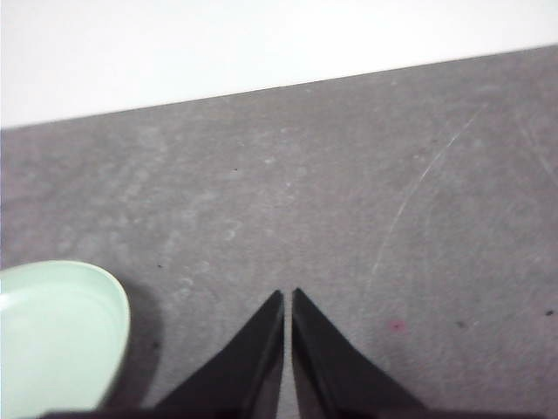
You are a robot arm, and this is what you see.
<question>After a horizontal flip of this frame, like a selfie preview, where would the glossy mint-green plate located at (64, 310) appear: right or left?</question>
<answer>right</answer>
<question>Were the glossy mint-green plate located at (64, 310) exchanged with an item placed at the very middle of the picture, in which direction, left or right, would the item be carried?</question>
<answer>left</answer>
<question>If this photo were rotated 360 degrees, which side would the thin scratch located at (472, 120) be on, right or left?</question>
<answer>right</answer>
<question>In the camera image, does the thin scratch located at (472, 120) fail to be on the gripper's right?</question>
<answer>no</answer>
